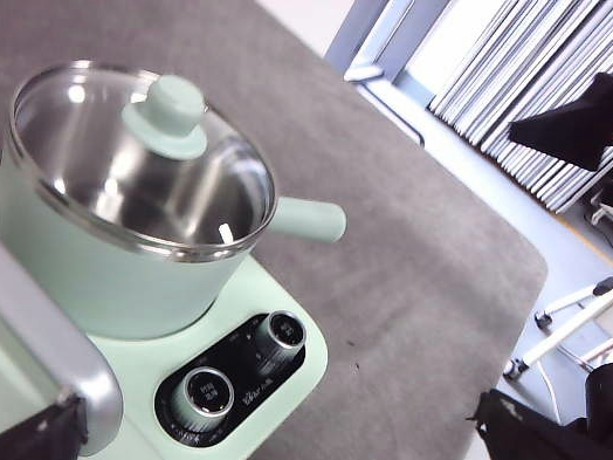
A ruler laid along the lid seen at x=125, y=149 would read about 15 centimetres.
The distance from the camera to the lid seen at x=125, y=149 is 30 centimetres.
